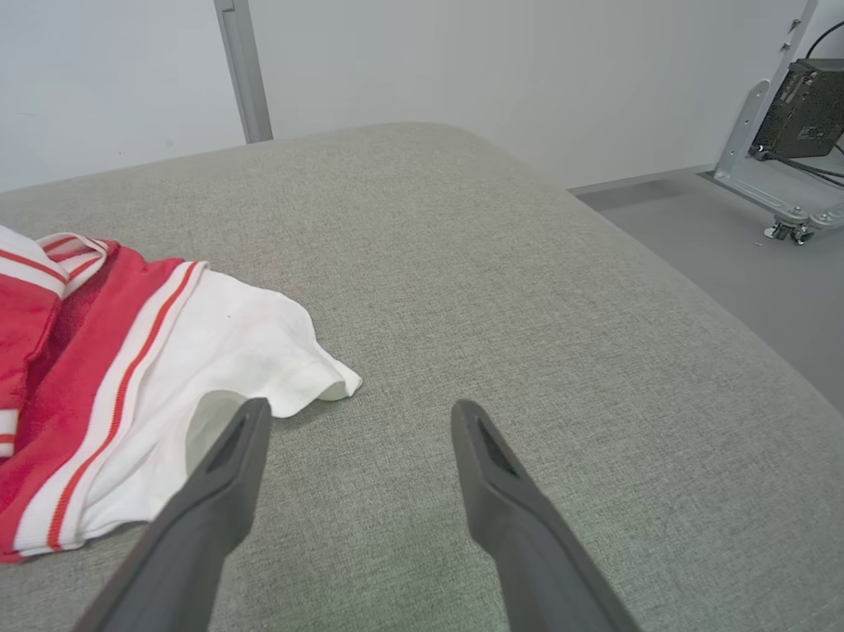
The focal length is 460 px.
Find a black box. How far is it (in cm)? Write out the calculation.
Location: (828, 84)
Edges: (795, 156), (841, 59)
Apparent span = sqrt((841 - 795)**2 + (156 - 59)**2) = 107 px
Real span ~ 21.1 cm
Distance from the camera = focal length * real span / apparent span = 460 * 21.1 / 107 = 90.7 cm
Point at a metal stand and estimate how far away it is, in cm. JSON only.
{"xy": [796, 224], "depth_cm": 86.0}
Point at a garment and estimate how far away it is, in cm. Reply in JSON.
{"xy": [4, 369], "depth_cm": 17.5}
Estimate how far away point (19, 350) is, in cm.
18.4
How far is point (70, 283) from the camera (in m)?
0.220
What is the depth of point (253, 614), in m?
0.146
